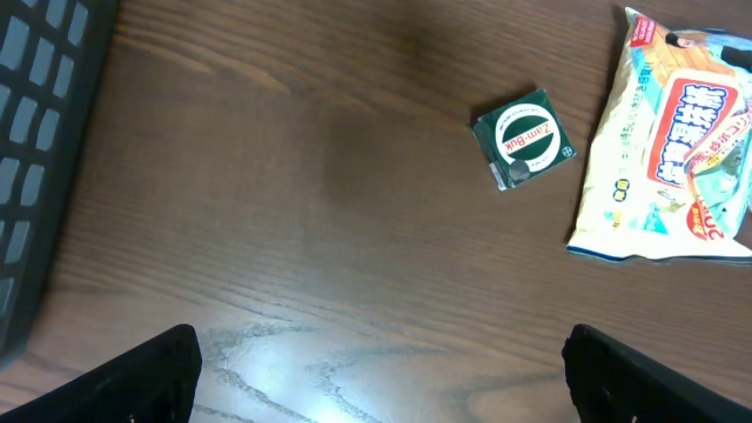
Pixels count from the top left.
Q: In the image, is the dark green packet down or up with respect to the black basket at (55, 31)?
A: down
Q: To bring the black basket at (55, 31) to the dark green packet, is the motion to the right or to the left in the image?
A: right
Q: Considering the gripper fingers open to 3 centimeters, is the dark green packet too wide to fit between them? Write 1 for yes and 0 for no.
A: 1
